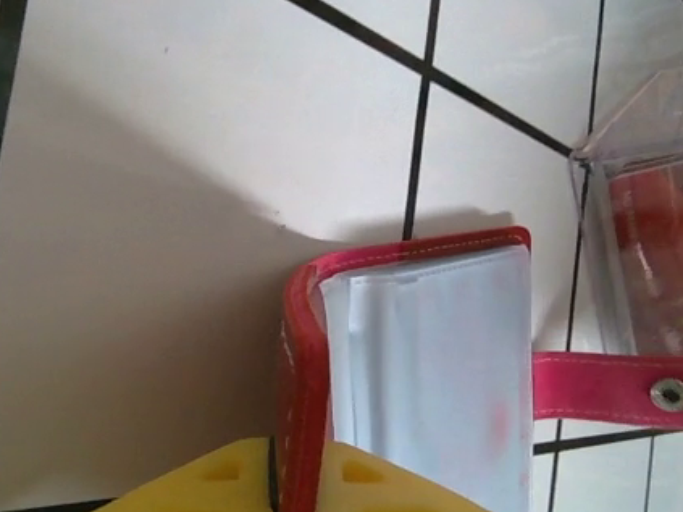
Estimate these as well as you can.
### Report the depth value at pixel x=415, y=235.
162 mm

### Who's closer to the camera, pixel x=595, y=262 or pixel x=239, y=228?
pixel x=239, y=228

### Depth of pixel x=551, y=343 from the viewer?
221 mm

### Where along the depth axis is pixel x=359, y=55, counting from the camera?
143 mm

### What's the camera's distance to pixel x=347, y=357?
128 mm

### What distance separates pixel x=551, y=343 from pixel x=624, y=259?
47 mm

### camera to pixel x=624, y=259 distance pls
241 mm

